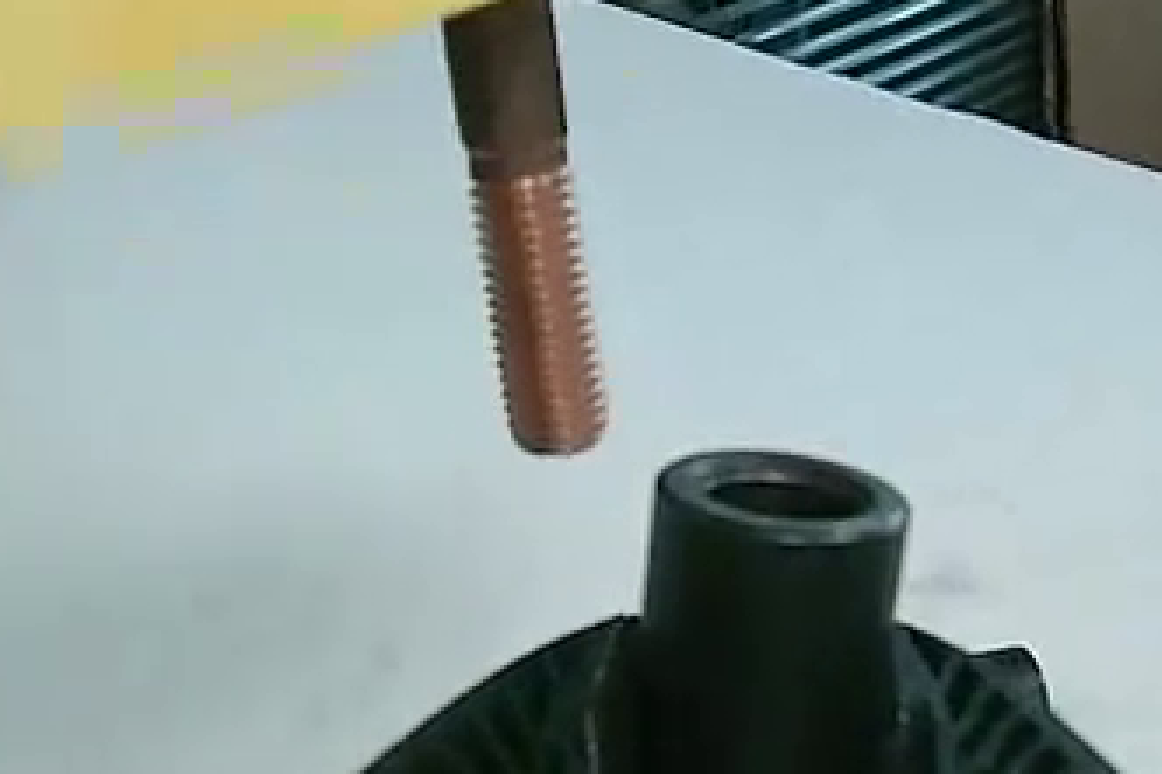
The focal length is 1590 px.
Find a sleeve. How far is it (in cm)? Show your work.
Location: (775, 565)
Edge pixels: (596, 719), (900, 712)
Size in pixels = √((900 - 596)² + (719 - 712)²) = 304 px
Real size ≈ 2.4 cm
Depth = focal length · real size / size in pixels = 1590 · 2.4 / 304 = 12.6 cm
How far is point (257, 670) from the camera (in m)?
0.31
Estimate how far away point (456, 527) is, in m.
0.35
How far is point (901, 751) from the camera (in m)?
0.12
